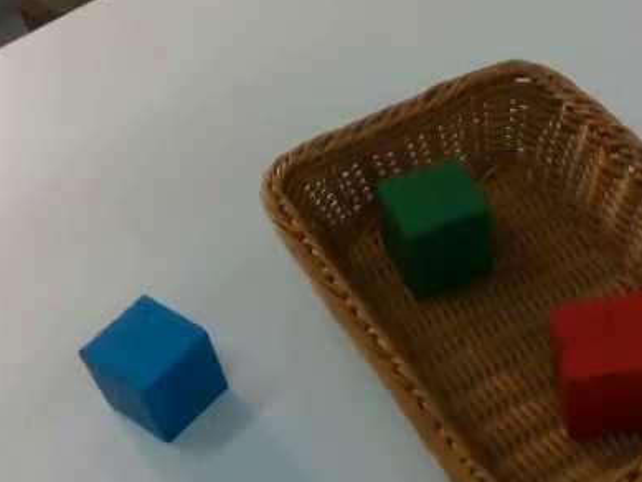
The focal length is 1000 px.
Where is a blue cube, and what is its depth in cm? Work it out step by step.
Pixel: (154, 367)
Endpoints: (115, 320), (199, 413)
Span in the image = sqrt((199 - 115)^2 + (413 - 320)^2) = 125 px
True span: about 6.6 cm
Distance from the camera = focal length * true span / span in the image = 1000 * 6.6 / 125 = 52.8 cm
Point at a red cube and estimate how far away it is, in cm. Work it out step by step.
Pixel: (609, 342)
Endpoints: (606, 299), (622, 431)
Span in the image = sqrt((622 - 606)^2 + (431 - 299)^2) = 133 px
True span: about 6.6 cm
Distance from the camera = focal length * true span / span in the image = 1000 * 6.6 / 133 = 49.6 cm
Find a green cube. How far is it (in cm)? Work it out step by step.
Pixel: (433, 210)
Endpoints: (418, 170), (455, 286)
Span in the image = sqrt((455 - 418)^2 + (286 - 170)^2) = 122 px
True span: about 6.8 cm
Distance from the camera = focal length * true span / span in the image = 1000 * 6.8 / 122 = 55.7 cm
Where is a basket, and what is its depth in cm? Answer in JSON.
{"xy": [598, 218], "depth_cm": 58.0}
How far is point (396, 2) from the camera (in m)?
0.784
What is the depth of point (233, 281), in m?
0.617
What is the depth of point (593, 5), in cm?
75.1
